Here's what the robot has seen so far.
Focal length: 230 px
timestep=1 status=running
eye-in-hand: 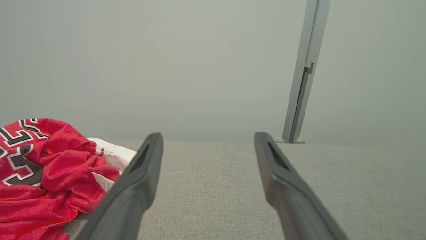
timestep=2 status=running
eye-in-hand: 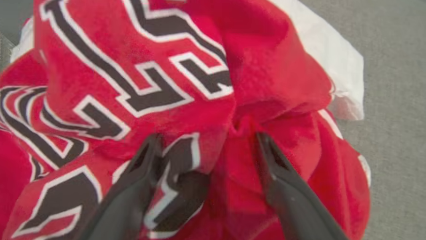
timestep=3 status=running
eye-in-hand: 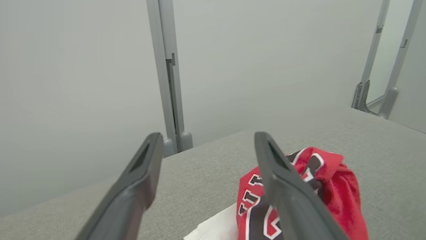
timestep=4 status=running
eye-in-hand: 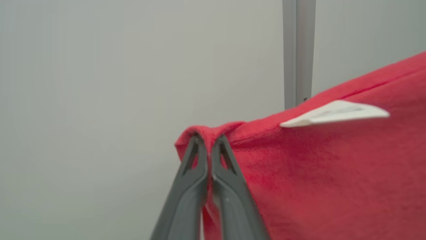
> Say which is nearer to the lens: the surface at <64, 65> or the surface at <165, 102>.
The surface at <64, 65>
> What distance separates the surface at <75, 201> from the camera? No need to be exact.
About 0.38m
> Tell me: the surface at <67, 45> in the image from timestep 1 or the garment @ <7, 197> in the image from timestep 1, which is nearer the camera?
The garment @ <7, 197> in the image from timestep 1
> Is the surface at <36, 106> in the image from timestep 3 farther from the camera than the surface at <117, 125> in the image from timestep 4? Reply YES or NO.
YES
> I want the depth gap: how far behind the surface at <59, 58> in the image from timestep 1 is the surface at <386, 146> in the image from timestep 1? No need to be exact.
About 0.17m
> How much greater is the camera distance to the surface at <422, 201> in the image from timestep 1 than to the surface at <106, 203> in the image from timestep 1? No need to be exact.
About 0.26m
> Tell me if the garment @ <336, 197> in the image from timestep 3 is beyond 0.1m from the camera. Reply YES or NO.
YES
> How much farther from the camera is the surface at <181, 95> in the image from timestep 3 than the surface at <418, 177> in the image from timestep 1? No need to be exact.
0.34m
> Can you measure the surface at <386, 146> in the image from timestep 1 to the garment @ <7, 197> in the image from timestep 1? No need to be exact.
About 1.05m
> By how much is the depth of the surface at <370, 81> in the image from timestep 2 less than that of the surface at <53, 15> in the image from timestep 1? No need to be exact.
0.45m
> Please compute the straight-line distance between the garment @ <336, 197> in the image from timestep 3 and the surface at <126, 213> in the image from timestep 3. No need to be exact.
About 0.17m
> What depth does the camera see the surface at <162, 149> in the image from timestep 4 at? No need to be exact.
About 0.41m
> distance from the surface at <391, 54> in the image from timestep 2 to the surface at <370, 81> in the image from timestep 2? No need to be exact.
About 0.04m
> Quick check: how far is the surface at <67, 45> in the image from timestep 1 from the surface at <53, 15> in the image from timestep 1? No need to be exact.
About 0.09m
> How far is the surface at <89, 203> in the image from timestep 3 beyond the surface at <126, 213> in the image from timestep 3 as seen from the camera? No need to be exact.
About 0.29m
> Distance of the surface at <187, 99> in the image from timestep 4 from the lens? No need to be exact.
About 0.39m
